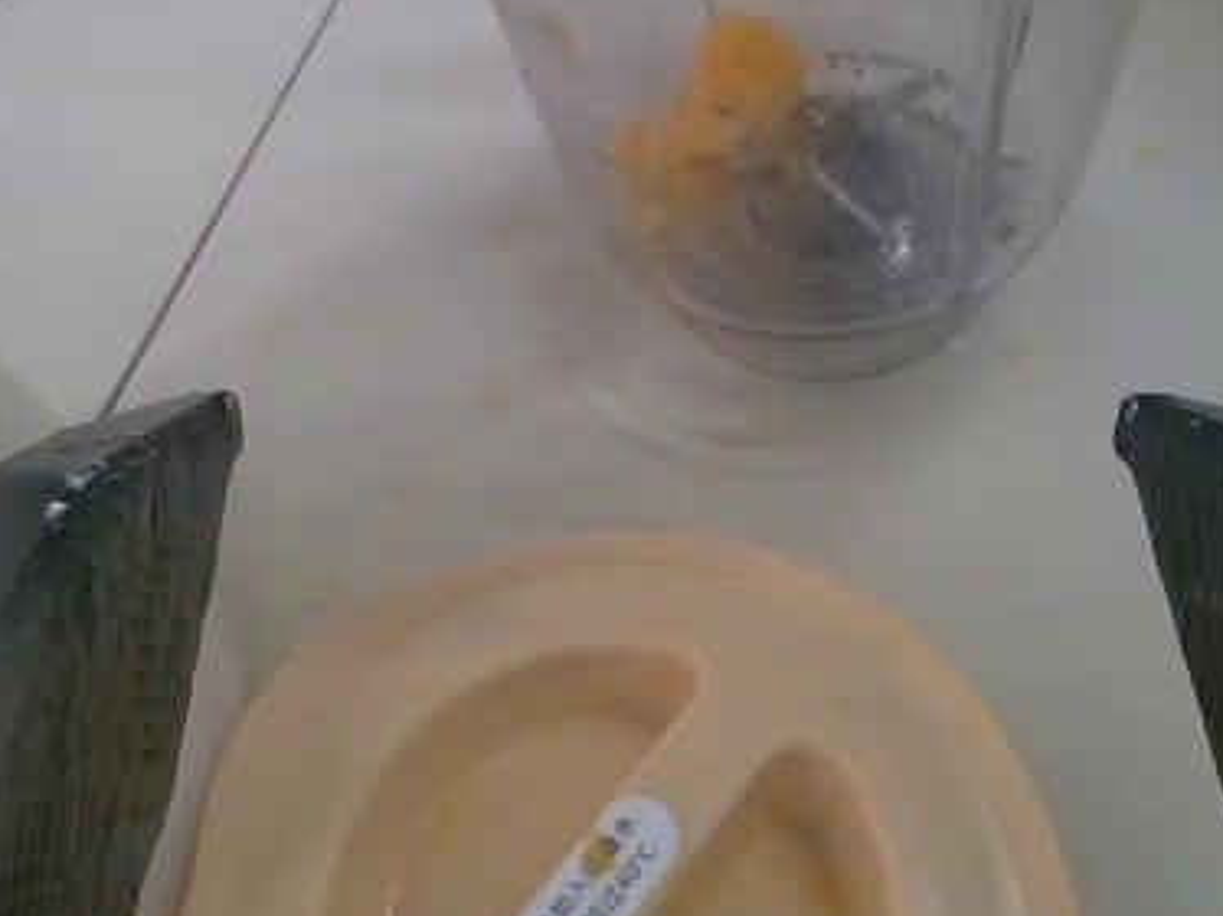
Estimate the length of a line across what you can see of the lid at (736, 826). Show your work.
Real size ≈ 12.3 cm
Edges: (204, 826), (1048, 826)
Size in pixels = 1048 − 204 = 844 px
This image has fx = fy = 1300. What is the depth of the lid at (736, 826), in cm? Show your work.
Depth = focal length × real size ÷ size in pixels = 1300 × 12.3 ÷ 844 = 18.9 cm
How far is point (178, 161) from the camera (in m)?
0.348
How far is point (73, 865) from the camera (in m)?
0.067
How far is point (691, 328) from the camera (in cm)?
27.4
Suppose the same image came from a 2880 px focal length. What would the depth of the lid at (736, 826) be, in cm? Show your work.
Depth = focal length × real size ÷ size in pixels = 2880 × 12.3 ÷ 844 = 42.0 cm
